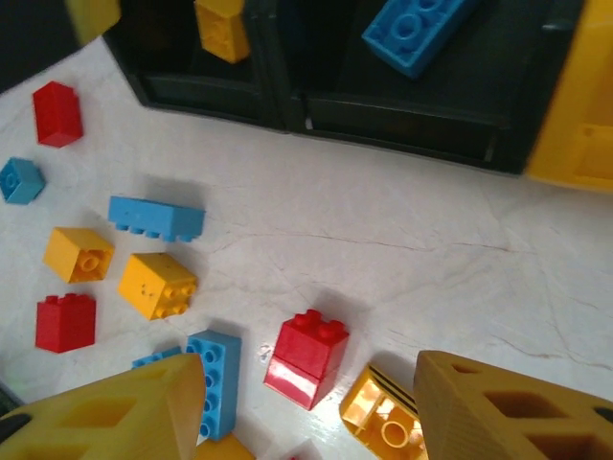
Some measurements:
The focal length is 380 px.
Find which of pixel (214, 421) and pixel (454, 351) lies farther from the camera.
Answer: pixel (214, 421)
From this vantage point, how far off is pixel (108, 34)? [centimeters]
Answer: 22.4 cm
Taking depth into account, what's the distance between pixel (454, 351) and pixel (465, 43)? [centimeters]
Answer: 16.4 cm
Find the real distance, not the image one, between pixel (214, 171) and pixel (163, 180). [centimeters]
Answer: 5.0 cm
Distance of pixel (420, 97) relative to pixel (108, 34)? [centimeters]
Answer: 18.8 cm
